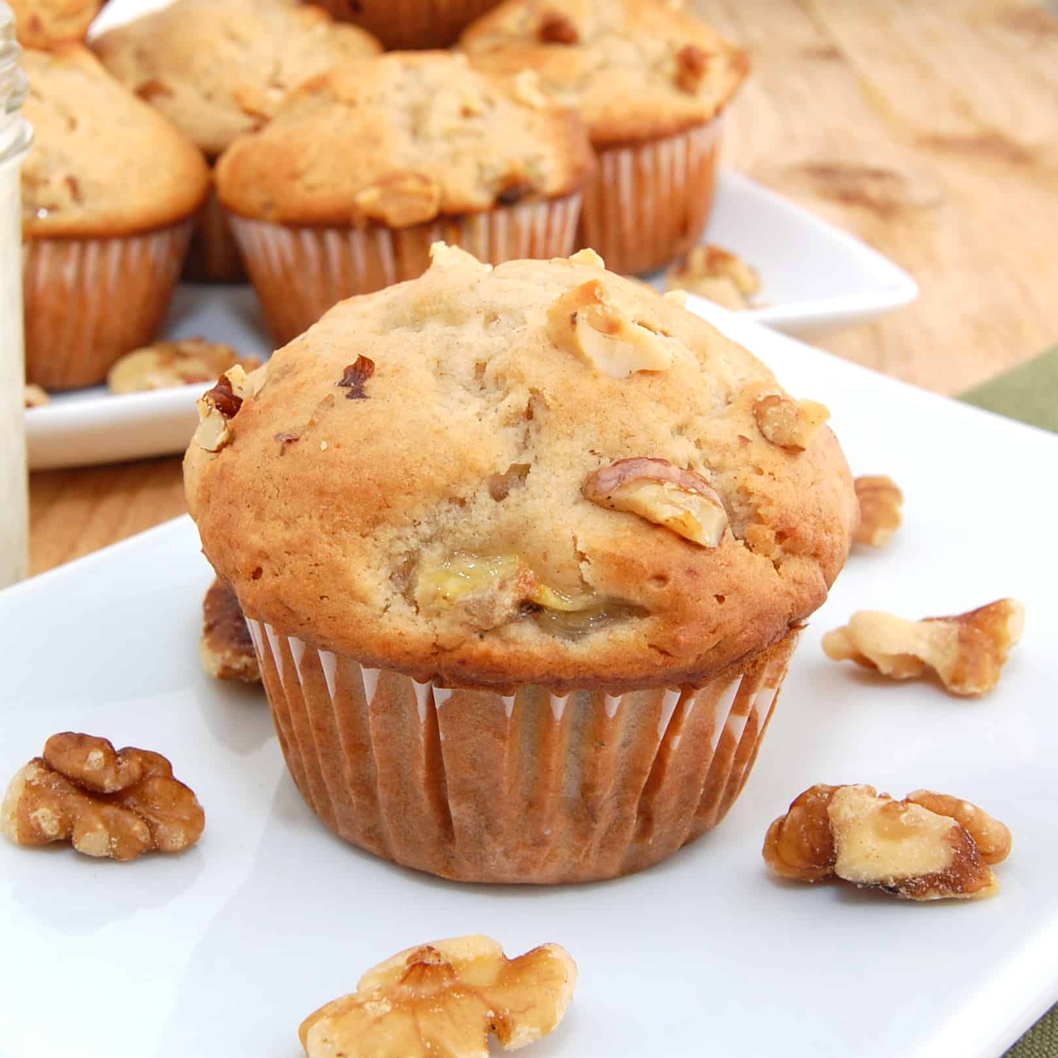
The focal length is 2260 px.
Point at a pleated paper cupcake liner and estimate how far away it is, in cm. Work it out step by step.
Location: (513, 763)
Opposite edges: (285, 754), (746, 775)
Size in the image = √((746 - 285)² + (775 - 754)²) = 461 px
Actual size ≈ 5.2 cm
Depth = focal length · actual size / size in the image = 2260 · 5.2 / 461 = 25.5 cm
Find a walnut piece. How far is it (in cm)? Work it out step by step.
Location: (888, 842)
Opposite edges: (768, 832), (1007, 853)
Size in the image = √((1007 - 768)² + (853 - 832)²) = 240 px
Actual size ≈ 2.6 cm
Depth = focal length · actual size / size in the image = 2260 · 2.6 / 240 = 24.5 cm
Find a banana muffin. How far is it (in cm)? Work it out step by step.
Location: (518, 563)
Opposite edges: (279, 351), (745, 769)
Size in the image = √((745 - 279)² + (769 - 351)²) = 626 px
Actual size ≈ 6.9 cm
Depth = focal length · actual size / size in the image = 2260 · 6.9 / 626 = 24.9 cm
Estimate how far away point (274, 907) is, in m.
0.25
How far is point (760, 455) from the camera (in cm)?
25.1
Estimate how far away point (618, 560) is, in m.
0.24
